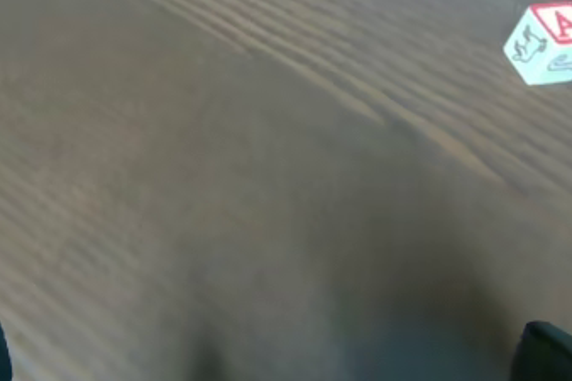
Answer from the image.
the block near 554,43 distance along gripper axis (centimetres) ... 20
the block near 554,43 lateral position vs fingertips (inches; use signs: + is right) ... 6
